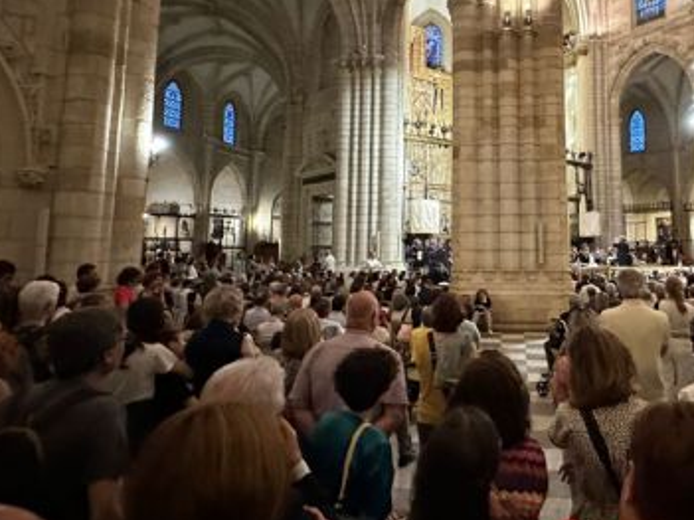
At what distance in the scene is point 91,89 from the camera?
24.3ft

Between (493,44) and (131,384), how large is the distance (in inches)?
390

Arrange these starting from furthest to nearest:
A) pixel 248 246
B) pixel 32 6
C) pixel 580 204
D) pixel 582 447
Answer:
1. pixel 248 246
2. pixel 580 204
3. pixel 32 6
4. pixel 582 447

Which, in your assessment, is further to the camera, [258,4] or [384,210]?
[258,4]

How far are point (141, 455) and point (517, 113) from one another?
1065 centimetres

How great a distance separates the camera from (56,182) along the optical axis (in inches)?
294

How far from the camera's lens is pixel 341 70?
1979cm

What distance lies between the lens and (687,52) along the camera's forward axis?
19738mm

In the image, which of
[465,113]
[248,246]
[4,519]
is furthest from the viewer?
[248,246]

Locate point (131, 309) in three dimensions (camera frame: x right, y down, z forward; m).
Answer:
(-1.14, 0.24, 3.58)

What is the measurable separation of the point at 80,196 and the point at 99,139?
707 millimetres

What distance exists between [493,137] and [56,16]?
7.14 meters

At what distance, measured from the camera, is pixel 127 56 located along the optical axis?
8002 millimetres

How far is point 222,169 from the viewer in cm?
3524

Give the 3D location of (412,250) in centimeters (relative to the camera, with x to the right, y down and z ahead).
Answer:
(225, -37, 1918)

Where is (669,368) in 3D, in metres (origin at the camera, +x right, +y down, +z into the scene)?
(2.25, 0.77, 3.83)

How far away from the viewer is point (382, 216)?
19.1 m

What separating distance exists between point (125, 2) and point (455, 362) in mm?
6603

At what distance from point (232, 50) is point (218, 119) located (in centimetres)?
473

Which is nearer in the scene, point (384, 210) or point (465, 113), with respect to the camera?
point (465, 113)

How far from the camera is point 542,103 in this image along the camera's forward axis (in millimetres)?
10653

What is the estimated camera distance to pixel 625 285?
12.7ft

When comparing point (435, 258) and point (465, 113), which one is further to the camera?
point (435, 258)
